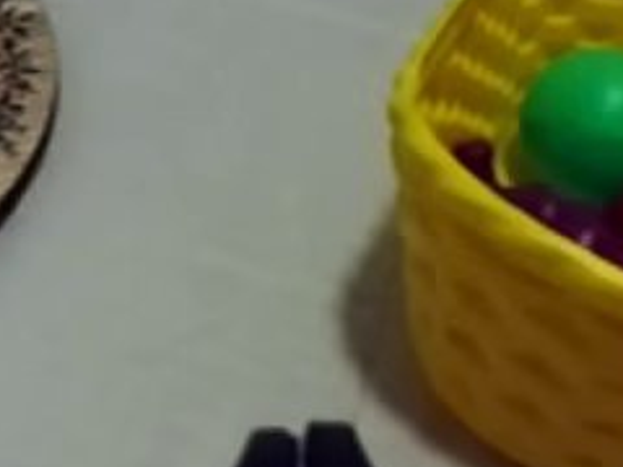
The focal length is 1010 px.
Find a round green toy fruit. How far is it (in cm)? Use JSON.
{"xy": [598, 118], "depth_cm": 35.1}
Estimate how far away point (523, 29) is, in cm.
37.1
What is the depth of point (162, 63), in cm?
42.1
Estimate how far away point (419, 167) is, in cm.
25.1
